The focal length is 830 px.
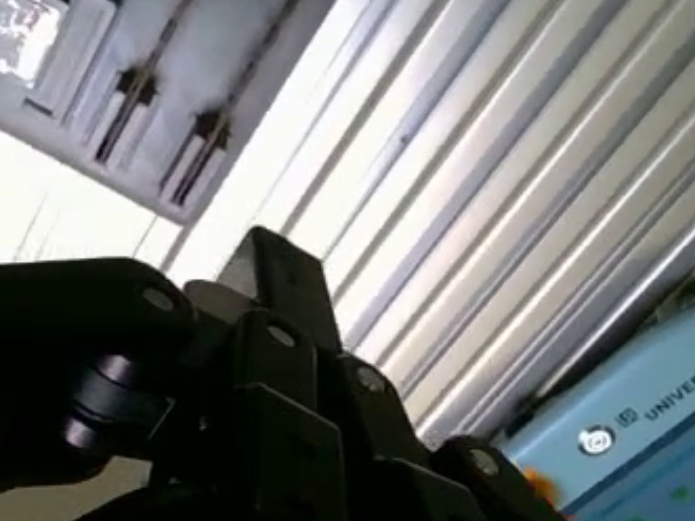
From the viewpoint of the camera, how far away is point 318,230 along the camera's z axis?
387 mm

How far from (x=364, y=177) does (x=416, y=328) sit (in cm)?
8.5

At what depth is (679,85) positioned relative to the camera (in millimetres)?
375

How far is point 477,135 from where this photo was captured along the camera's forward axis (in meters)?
0.38

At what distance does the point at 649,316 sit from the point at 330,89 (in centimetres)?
19.4

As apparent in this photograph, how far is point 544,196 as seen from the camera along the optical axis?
0.39 metres

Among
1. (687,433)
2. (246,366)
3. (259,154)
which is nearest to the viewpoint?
(246,366)

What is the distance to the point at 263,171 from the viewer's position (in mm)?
372

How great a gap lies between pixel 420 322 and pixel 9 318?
1.096ft

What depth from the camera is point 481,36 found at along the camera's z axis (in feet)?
1.17

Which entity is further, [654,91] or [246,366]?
[654,91]

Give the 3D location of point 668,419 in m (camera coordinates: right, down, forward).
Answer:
(0.150, 0.075, 0.410)

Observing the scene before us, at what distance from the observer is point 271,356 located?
0.11 m

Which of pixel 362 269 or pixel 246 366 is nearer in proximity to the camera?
pixel 246 366

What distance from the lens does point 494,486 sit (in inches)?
4.41

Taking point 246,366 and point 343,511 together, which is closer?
point 343,511

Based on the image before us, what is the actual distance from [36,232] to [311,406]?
30.3 cm

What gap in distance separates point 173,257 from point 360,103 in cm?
11.0

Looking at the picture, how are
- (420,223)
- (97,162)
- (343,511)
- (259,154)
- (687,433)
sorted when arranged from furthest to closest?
(687,433)
(420,223)
(259,154)
(97,162)
(343,511)

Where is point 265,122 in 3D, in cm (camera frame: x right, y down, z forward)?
(-3.6, -5.9, 36.1)

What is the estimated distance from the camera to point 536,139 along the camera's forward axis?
0.38m

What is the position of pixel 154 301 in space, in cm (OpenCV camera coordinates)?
(-2.6, 0.5, 10.9)

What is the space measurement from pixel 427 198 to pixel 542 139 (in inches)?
2.15
